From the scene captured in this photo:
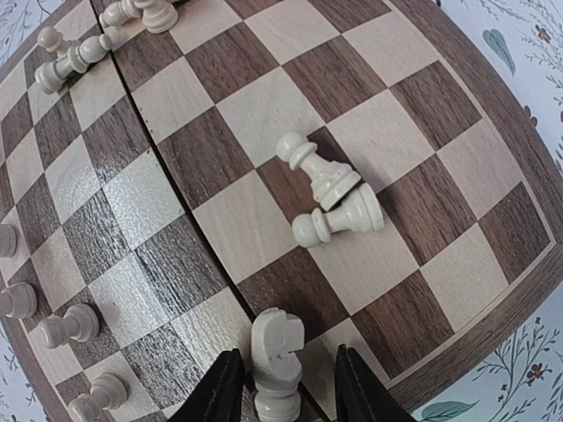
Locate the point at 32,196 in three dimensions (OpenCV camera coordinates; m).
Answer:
(-0.124, -0.006, 0.113)

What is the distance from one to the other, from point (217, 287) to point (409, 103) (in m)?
0.098

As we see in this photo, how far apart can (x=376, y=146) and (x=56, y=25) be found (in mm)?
197

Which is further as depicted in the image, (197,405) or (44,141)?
(44,141)

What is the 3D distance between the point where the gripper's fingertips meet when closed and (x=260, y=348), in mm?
18

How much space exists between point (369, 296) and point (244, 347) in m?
0.047

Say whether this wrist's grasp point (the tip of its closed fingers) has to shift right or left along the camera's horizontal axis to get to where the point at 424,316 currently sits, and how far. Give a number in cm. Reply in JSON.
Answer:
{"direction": "right", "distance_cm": 4.9}

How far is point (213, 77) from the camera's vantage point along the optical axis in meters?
0.109

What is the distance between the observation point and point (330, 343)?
96 millimetres

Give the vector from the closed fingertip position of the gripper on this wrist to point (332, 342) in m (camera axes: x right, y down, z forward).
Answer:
(0.016, -0.006, 0.003)

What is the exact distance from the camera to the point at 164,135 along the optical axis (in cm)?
10.8

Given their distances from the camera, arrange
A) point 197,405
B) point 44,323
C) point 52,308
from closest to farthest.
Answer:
point 197,405
point 44,323
point 52,308

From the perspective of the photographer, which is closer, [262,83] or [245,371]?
[245,371]

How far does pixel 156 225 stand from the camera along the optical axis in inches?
4.14

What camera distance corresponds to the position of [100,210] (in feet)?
0.355

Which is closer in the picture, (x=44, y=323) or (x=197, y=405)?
(x=197, y=405)

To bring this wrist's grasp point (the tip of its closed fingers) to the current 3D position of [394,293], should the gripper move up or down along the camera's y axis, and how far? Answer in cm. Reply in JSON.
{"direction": "up", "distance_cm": 2.3}

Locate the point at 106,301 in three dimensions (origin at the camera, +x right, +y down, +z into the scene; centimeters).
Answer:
(-7.2, 3.8, 10.5)

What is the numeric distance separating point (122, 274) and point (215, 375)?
5.8 cm

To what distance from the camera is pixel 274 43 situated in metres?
0.109

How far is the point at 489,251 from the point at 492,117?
0.055 meters

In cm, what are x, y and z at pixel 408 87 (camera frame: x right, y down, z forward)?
(4.9, -4.7, 10.3)

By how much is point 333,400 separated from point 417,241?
0.060m

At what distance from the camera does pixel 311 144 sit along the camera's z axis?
9.2 cm

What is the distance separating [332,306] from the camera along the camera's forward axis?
97 mm

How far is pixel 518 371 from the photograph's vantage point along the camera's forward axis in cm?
10.9

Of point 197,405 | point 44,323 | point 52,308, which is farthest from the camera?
point 52,308
